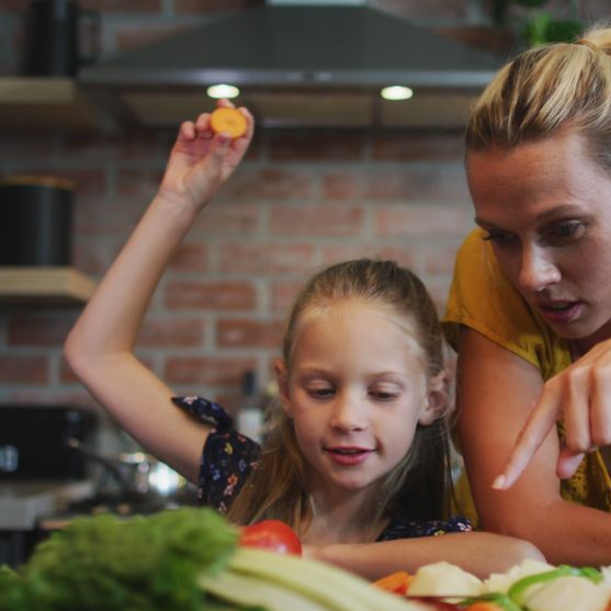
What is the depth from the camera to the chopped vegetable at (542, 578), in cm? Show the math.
Edges: (509, 598), (572, 567)
Real size across the line of sight: about 4.4 cm
Size in pixels = sqrt((572 - 509)^2 + (598 - 567)^2) = 70 px
Focal length: about 1130 px
Depth = focal length * real size / size in pixels = 1130 * 4.4 / 70 = 71.0 cm
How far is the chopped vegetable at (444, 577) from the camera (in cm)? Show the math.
Edges: (410, 583), (483, 584)
Real size across the line of sight: about 4.6 cm
Size in pixels = sqrt((483 - 410)^2 + (584 - 583)^2) = 73 px
Depth = focal length * real size / size in pixels = 1130 * 4.6 / 73 = 71.2 cm
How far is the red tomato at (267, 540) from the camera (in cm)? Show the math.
Edges: (239, 535), (301, 545)
Real size across the line of sight: about 4.2 cm
Size in pixels = sqrt((301 - 239)^2 + (545 - 535)^2) = 63 px
Depth = focal length * real size / size in pixels = 1130 * 4.2 / 63 = 75.3 cm
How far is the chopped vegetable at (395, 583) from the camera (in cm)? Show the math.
Edges: (373, 582), (411, 582)
Real size across the line of sight: about 2.5 cm
Size in pixels = 411 - 373 = 38 px
Depth = focal length * real size / size in pixels = 1130 * 2.5 / 38 = 74.3 cm
